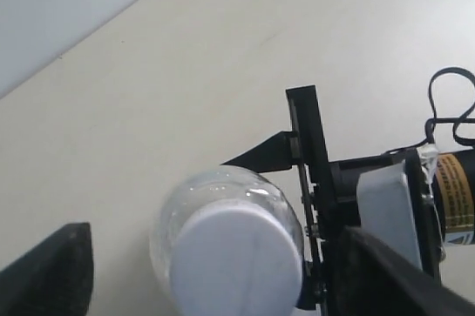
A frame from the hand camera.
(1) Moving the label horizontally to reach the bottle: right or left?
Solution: left
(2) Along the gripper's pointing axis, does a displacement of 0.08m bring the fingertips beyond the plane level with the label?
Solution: no
